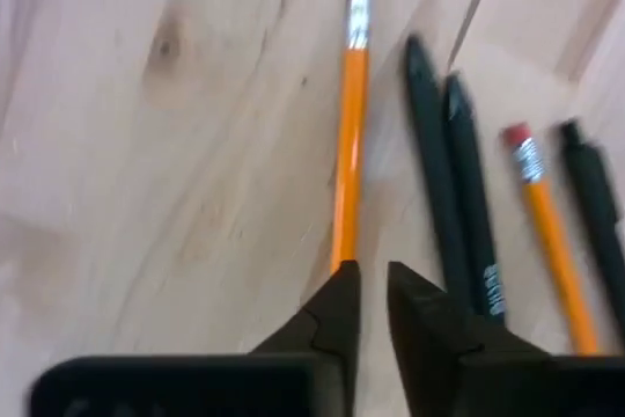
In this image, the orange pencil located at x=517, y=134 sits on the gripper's right.
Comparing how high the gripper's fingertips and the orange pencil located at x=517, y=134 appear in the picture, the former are lower.
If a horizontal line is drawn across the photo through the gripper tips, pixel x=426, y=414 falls below it.
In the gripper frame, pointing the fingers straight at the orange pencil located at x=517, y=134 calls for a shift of 5 centimeters to the right and 4 centimeters up.
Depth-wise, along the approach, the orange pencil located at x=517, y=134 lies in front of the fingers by 3 centimeters.
